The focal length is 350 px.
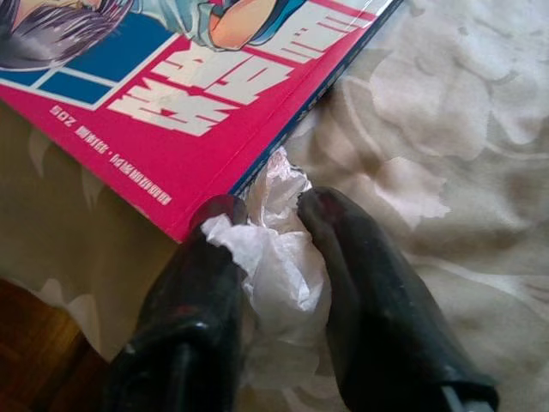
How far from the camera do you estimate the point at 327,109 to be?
136 millimetres

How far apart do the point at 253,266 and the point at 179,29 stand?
0.313 feet

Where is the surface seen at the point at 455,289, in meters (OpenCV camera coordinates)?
(0.068, 0.032, 0.126)

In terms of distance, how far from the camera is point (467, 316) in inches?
4.94

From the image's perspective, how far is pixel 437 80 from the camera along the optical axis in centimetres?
14.1

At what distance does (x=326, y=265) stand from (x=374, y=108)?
3.10 inches

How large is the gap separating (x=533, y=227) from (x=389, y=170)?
2.44 inches

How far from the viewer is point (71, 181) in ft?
0.423

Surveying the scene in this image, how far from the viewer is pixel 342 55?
0.134 m

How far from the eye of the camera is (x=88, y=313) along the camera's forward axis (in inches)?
5.90

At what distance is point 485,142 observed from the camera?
13.7 cm

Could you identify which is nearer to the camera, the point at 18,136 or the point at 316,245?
the point at 316,245

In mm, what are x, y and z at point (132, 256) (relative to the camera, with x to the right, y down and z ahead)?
(-53, 20, 134)

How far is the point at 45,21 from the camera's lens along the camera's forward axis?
0.122 metres

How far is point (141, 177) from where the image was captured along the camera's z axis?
0.117 meters

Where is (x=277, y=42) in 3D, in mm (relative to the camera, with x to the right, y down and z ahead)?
(3, -62, 133)

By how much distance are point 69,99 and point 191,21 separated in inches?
2.07

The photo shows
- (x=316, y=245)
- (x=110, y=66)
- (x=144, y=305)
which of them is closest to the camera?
(x=144, y=305)

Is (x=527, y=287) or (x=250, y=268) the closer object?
(x=250, y=268)

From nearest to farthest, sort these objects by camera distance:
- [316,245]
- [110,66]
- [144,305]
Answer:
[144,305] < [316,245] < [110,66]

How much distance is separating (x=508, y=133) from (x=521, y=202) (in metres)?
0.029

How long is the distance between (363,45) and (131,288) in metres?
0.136
